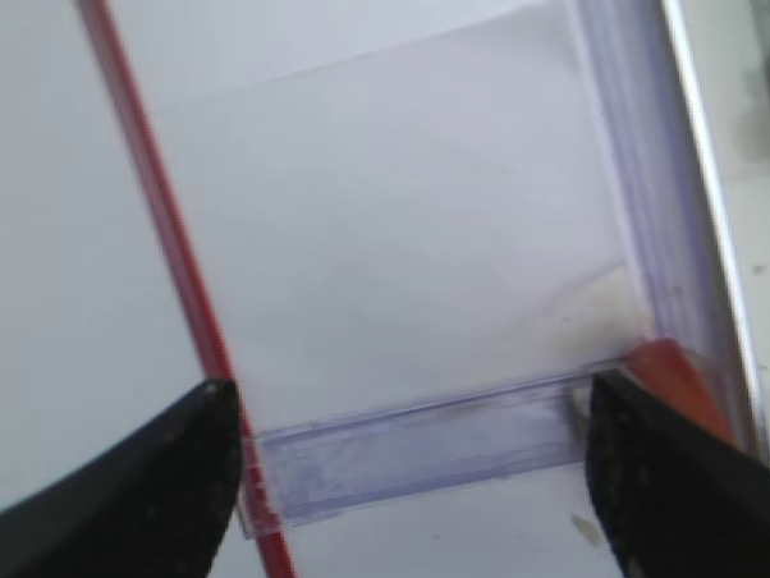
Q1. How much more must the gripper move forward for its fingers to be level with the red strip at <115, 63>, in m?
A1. 0.129 m

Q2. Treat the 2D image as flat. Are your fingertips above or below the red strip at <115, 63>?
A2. below

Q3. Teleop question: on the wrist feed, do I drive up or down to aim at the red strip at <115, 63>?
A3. up

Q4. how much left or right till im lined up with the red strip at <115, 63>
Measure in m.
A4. left by 0.102 m

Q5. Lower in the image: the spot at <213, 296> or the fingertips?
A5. the fingertips

